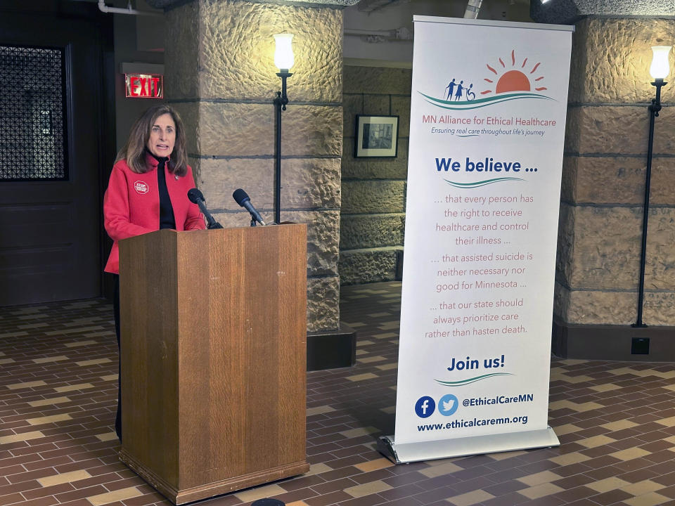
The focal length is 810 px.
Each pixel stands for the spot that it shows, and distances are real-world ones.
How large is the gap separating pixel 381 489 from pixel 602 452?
1.19 m

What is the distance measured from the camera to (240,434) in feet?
10.7

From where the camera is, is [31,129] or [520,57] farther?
[31,129]

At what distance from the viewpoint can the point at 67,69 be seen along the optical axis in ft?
22.3

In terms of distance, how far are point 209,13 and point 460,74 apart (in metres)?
1.75

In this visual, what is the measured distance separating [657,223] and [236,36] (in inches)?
118

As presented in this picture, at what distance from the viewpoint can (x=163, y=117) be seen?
3.51 meters

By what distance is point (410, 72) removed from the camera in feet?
26.3

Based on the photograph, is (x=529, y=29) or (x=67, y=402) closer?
(x=529, y=29)

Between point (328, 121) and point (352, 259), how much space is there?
3.17 meters

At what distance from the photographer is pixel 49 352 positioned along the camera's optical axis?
5508mm

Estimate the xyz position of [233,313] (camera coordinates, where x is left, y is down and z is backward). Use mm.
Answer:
(408, 235, -3178)

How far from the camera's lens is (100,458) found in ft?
12.2

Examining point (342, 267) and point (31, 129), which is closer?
point (31, 129)

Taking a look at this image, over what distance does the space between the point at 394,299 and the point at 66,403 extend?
3.60 metres

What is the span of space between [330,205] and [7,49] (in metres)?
3.27

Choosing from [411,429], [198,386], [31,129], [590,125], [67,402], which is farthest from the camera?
[31,129]

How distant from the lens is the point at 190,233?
3006mm

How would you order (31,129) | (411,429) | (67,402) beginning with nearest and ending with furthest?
(411,429) → (67,402) → (31,129)

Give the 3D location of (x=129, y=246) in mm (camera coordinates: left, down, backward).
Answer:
(852, -27, -3330)

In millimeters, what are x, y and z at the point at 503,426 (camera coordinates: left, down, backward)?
(-798, 836, -3916)

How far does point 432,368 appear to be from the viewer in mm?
3719

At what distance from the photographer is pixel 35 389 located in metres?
4.72
